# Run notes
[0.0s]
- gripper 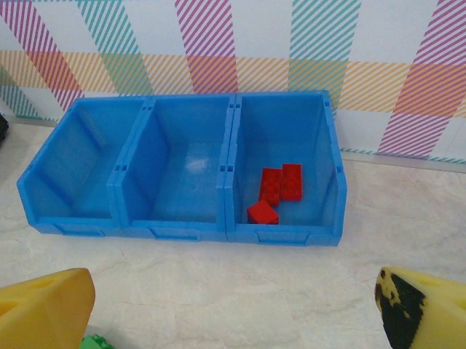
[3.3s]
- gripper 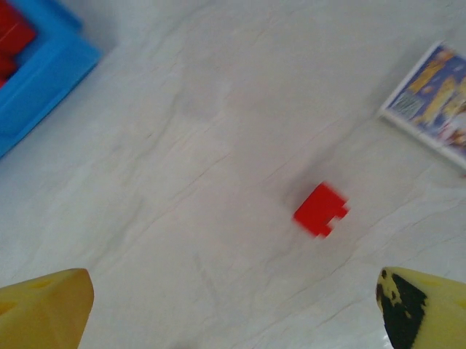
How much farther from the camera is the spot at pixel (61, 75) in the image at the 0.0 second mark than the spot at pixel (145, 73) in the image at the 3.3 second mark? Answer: 339 mm
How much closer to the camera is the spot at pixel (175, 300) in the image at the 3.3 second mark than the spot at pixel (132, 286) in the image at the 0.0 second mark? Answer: 179 mm
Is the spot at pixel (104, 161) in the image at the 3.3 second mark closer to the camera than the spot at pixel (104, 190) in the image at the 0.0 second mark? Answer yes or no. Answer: Yes
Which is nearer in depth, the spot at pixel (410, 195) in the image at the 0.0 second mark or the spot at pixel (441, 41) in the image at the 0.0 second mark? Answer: The spot at pixel (441, 41) in the image at the 0.0 second mark
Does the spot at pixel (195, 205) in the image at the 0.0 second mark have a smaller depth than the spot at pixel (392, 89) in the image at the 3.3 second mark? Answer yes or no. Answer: No
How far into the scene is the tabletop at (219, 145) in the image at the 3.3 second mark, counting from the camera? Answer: Approx. 234 mm
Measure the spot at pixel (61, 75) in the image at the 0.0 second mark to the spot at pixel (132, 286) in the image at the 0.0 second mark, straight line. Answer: Approx. 464 mm
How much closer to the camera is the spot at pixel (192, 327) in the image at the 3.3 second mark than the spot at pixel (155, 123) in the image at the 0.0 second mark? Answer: 271 mm
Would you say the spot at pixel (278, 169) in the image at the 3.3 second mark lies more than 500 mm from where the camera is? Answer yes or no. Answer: No
